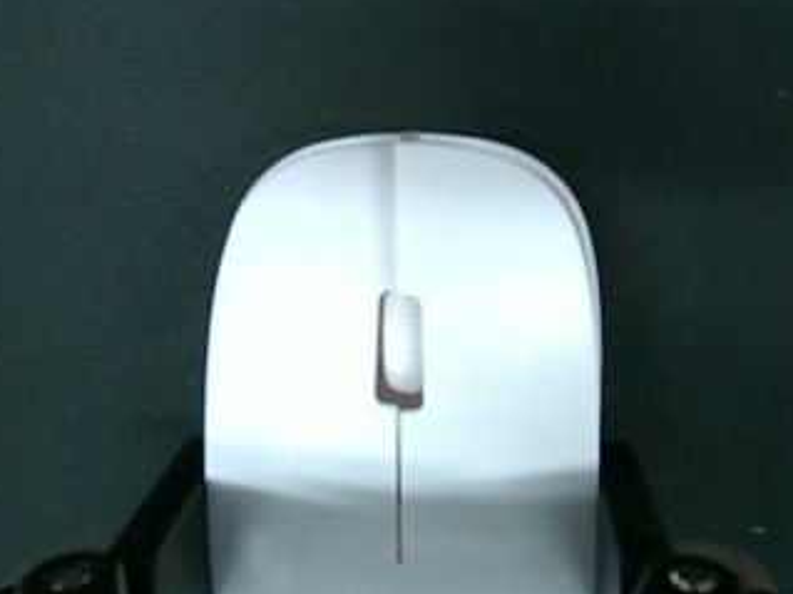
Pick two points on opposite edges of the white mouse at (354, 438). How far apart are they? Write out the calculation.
Physical span ≈ 5.7 cm
Opposite edges: (207, 438), (597, 438)
Span in pixels = 597 − 207 = 390 px
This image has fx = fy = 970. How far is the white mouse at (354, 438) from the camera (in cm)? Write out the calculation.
Depth = focal length × physical span ÷ span in pixels = 970 × 5.7 ÷ 390 = 14.2 cm
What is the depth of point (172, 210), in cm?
15.9
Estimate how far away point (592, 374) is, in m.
0.14
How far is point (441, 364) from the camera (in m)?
0.14
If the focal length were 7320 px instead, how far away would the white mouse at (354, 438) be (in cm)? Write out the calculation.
Depth = focal length × physical span ÷ span in pixels = 7320 × 5.7 ÷ 390 = 107.0 cm
